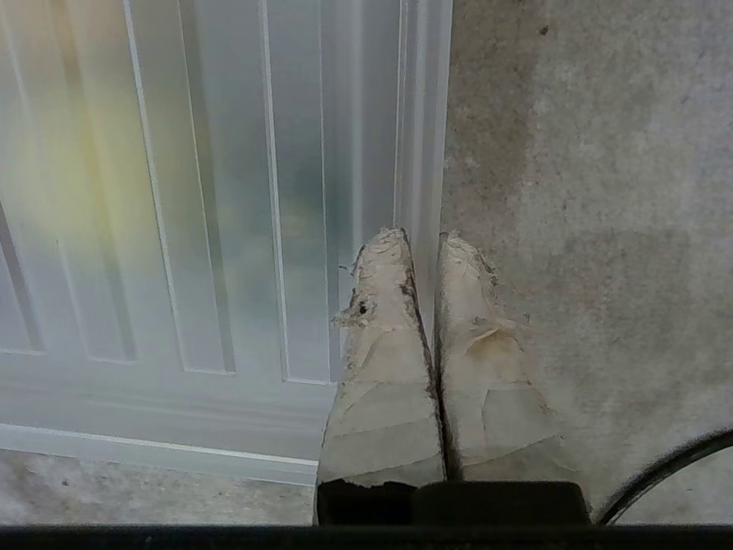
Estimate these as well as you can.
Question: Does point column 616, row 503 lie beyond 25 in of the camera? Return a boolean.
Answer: False

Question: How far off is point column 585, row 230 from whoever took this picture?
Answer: About 8.4 in.

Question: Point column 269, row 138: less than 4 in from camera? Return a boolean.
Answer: False

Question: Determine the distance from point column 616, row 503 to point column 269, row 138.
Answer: I'd say 10.1 in.

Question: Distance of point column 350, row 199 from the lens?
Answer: Roughly 8.1 in from the viewpoint.

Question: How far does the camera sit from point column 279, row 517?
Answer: Roughly 11.0 in from the viewpoint.

